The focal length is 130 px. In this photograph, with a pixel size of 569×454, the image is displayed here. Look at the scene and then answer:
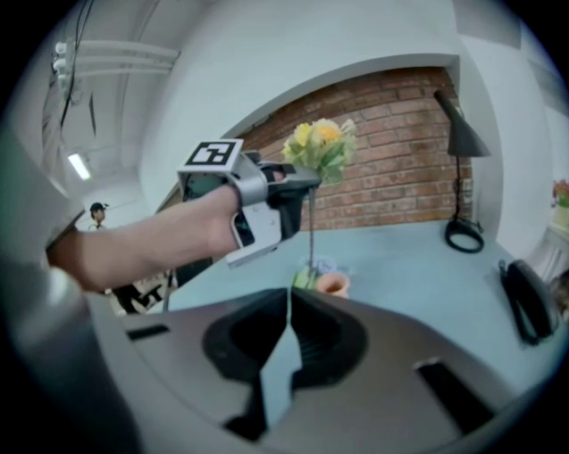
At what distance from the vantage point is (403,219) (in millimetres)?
482

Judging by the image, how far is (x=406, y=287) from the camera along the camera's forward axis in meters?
0.24

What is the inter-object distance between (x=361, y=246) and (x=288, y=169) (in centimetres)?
43.7

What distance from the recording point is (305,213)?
0.72m

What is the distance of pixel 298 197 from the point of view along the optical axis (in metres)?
0.21

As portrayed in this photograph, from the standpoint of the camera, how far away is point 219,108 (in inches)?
22.52

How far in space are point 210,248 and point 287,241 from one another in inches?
22.85

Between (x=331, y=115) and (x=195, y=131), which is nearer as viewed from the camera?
(x=331, y=115)

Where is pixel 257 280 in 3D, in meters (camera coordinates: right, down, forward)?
(-0.095, 0.191, 0.456)

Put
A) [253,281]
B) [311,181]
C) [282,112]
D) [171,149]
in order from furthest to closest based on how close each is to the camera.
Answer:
1. [171,149]
2. [282,112]
3. [253,281]
4. [311,181]

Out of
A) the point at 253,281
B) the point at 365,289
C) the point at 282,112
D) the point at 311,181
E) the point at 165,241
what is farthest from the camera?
the point at 282,112

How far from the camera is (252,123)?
607 millimetres

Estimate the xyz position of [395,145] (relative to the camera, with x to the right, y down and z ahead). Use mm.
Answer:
(450, -328, 394)

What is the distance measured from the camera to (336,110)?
1.467ft

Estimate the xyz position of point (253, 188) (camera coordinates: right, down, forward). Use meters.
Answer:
(-0.031, -0.038, 0.129)

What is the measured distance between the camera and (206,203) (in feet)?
0.41

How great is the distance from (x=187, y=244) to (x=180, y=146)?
1338 millimetres

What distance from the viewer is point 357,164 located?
50.4 centimetres

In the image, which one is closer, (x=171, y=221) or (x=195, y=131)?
(x=171, y=221)

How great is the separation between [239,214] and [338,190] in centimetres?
56.7

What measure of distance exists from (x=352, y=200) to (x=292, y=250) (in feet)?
1.19

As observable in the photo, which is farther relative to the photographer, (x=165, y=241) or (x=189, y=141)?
(x=189, y=141)

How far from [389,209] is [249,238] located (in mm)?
627
